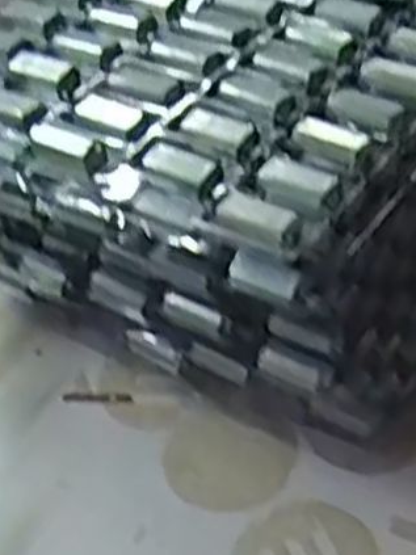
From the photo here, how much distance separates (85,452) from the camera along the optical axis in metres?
0.413

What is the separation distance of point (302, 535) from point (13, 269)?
0.601 ft

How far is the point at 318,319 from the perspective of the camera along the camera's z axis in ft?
1.183

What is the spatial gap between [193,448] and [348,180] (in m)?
0.128

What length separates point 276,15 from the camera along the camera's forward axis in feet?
1.459

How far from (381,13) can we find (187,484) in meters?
0.211

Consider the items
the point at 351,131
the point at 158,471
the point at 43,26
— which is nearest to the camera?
the point at 351,131

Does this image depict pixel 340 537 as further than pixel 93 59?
No

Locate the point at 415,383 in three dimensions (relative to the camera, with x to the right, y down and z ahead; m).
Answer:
(0.084, 0.043, 0.400)

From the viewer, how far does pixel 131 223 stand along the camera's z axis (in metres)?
0.372

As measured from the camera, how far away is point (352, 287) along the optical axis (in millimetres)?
372

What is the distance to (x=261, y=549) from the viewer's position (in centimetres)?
36.6

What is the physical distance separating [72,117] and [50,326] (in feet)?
0.336

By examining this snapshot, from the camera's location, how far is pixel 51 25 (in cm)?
46.1

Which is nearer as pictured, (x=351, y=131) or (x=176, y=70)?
(x=351, y=131)

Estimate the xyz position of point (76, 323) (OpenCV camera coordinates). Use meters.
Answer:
(-0.059, 0.021, 0.460)

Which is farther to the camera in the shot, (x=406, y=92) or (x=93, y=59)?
(x=93, y=59)

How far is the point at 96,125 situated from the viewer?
1.304 ft

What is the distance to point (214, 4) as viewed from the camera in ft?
1.506

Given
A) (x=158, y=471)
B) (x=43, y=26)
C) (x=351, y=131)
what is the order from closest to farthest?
1. (x=351, y=131)
2. (x=158, y=471)
3. (x=43, y=26)

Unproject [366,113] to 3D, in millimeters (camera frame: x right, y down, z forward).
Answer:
(59, -60, 381)

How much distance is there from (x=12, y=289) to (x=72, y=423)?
0.245ft

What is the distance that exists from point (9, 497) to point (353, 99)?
20.6cm
